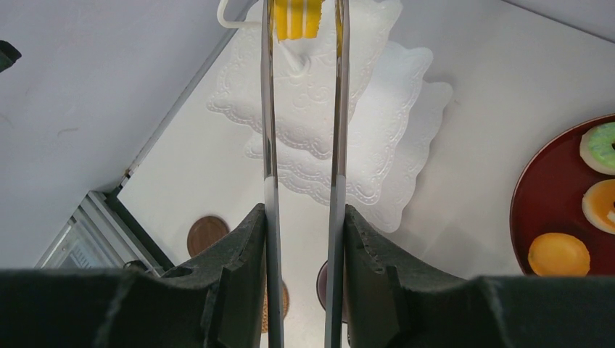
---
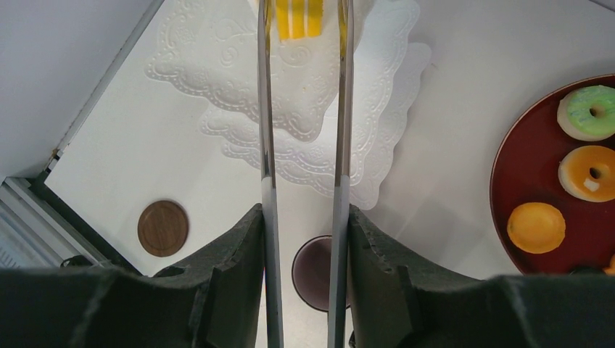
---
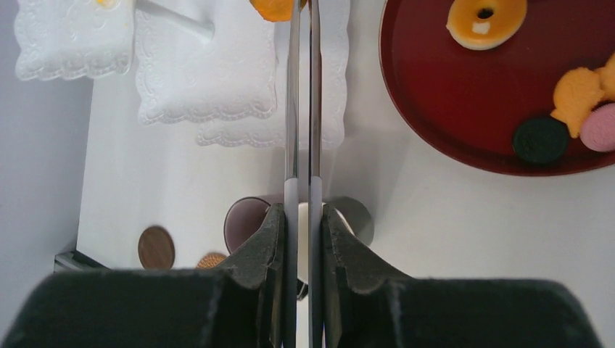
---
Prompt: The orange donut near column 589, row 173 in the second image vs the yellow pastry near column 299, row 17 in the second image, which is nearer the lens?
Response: yellow pastry

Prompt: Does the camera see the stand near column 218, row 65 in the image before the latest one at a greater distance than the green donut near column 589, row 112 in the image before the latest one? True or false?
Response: False

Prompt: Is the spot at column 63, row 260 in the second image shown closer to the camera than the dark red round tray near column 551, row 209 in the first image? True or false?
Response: False

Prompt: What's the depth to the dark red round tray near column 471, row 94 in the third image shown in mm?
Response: 342

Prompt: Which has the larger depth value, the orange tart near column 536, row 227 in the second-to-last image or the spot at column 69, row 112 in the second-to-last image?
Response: spot at column 69, row 112 in the second-to-last image

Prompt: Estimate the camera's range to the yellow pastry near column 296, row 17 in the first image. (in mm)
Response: 203

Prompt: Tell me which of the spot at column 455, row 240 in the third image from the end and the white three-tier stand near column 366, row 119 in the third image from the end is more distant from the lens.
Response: spot at column 455, row 240 in the third image from the end

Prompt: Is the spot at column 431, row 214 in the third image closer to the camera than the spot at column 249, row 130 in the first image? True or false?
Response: True

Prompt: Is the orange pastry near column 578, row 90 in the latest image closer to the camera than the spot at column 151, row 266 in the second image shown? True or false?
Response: True

